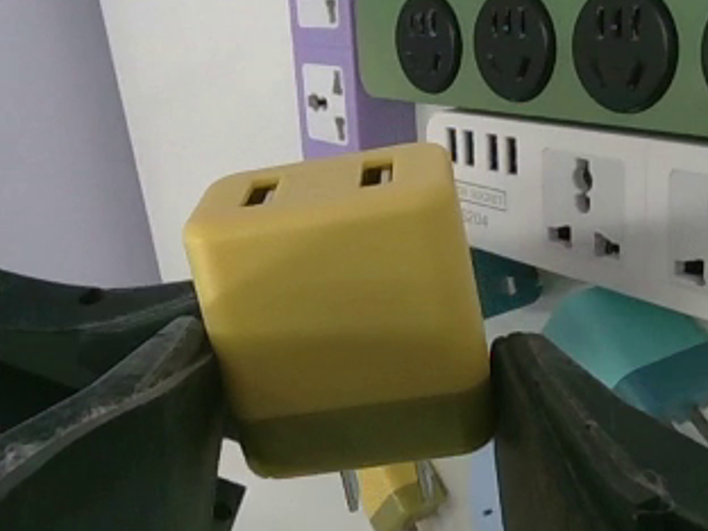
the yellow plug est. width: 4 cm
